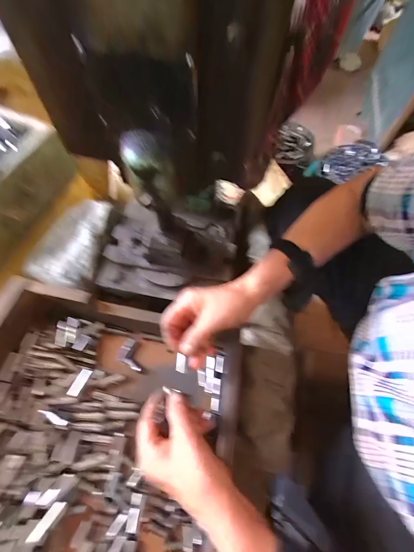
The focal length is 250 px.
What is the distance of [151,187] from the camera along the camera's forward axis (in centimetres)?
25.5

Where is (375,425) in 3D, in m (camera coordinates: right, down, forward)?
(0.205, 0.182, 0.304)

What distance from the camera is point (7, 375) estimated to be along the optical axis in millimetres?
340

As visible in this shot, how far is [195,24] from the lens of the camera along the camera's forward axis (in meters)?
0.168

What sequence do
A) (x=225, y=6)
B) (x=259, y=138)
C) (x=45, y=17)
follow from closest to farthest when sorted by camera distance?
(x=225, y=6) → (x=45, y=17) → (x=259, y=138)

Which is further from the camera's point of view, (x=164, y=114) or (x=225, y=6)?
(x=164, y=114)

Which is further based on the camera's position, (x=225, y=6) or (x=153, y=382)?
(x=153, y=382)

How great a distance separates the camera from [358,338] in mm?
382

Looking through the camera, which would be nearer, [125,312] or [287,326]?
[125,312]

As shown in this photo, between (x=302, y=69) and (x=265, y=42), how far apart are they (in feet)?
0.477

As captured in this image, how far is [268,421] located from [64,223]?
1.586ft

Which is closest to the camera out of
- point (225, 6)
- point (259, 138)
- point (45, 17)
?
point (225, 6)

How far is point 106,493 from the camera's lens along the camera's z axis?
30.2cm

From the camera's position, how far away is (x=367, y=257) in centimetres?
44.3

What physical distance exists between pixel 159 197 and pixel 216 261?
0.176 meters

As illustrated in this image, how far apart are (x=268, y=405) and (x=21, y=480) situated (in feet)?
1.046

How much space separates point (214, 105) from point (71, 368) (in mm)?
393

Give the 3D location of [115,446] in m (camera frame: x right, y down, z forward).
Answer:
(-0.120, 0.222, 0.327)

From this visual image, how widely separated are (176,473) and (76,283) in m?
0.315

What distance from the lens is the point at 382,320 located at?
317mm

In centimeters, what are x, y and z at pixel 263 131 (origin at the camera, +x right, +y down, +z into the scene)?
(7.7, -19.5, 33.8)

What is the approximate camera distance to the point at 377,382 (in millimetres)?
305

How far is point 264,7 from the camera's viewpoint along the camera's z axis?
0.130 m
